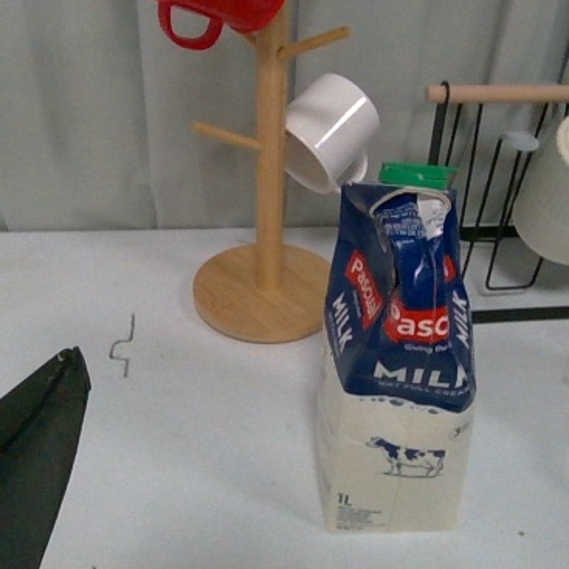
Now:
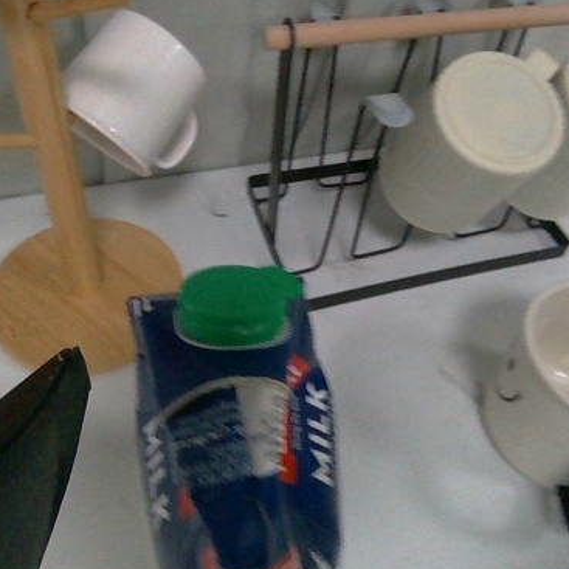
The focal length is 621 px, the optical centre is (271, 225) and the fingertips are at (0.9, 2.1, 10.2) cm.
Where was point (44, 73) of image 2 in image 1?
[278, 96]
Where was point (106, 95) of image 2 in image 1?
[313, 123]
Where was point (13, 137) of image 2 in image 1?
[249, 140]
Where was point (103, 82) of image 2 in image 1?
[311, 115]
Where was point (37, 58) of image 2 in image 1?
[276, 84]
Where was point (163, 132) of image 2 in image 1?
[346, 160]
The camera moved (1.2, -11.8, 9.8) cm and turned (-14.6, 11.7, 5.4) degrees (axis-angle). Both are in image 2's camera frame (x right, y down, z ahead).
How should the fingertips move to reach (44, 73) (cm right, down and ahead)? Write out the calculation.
Match in image 1: (278, 96)
Lens distortion: small
Without the rotation = (278, 96) rotated by (14.6, -11.7, -5.4) degrees = (122, -81)
Parallax in y = -81 - 73 = -154 px
Pixels from centre = -81 - 225 = -306 px
Depth = (focal length · move down - pixels from centre · move ahead) / parallax = (621 · (-11.8) - (-306) · 9.8) / (-154) = (-7327.8 - (-2998.8)) / (-154) = -4329 / (-154) = 28.1 cm
Right of the camera = (x - centre x) · depth / focal length = (44 - 271) · 28.1 / 621 = -10.3 cm
Down from the camera = (y - centre y) · depth / focal length = (73 - 225) · 28.1 / 621 = -6.9 cm
Offset = (right, down, depth) - fingertips = (-10.3, -6.9, 28.1) - (0.9, 2.1, 10.2) = (-11.2, -9.0, 17.9) cm
Between the fingers? no
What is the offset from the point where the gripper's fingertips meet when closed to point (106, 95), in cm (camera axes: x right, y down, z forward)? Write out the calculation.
Match in image 1: (313, 123)
Lens distortion: small
Without the rotation = (313, 123) rotated by (14.6, -11.7, -5.4) degrees = (165, -50)
Parallax in y = -50 - 95 = -145 px
Pixels from centre = -50 - 225 = -275 px
Depth = (focal length · move down - pixels from centre · move ahead) / parallax = (621 · (-11.8) - (-275) · 9.8) / (-145) = (-7327.8 - (-2695)) / (-145) = -4632.8 / (-145) = 32.0 cm
Right of the camera = (x - centre x) · depth / focal length = (106 - 271) · 32.0 / 621 = -8.5 cm
Down from the camera = (y - centre y) · depth / focal length = (95 - 225) · 32.0 / 621 = -6.7 cm
Offset = (right, down, depth) - fingertips = (-8.5, -6.7, 32.0) - (0.9, 2.1, 10.2) = (-9.4, -8.8, 21.8) cm
Between the fingers? no
